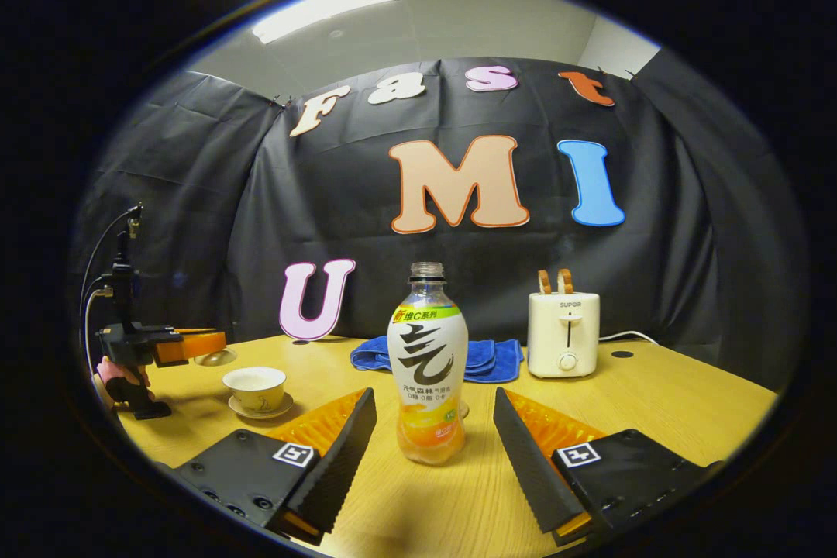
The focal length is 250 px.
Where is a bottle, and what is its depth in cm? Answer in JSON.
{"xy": [427, 328], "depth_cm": 15.8}
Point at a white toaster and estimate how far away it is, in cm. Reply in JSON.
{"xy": [561, 343], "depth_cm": 35.2}
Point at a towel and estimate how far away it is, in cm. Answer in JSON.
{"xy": [492, 357], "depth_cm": 43.3}
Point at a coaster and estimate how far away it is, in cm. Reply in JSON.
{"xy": [286, 400], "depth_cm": 23.7}
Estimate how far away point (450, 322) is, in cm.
16.7
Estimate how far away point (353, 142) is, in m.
0.694
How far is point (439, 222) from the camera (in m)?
0.625
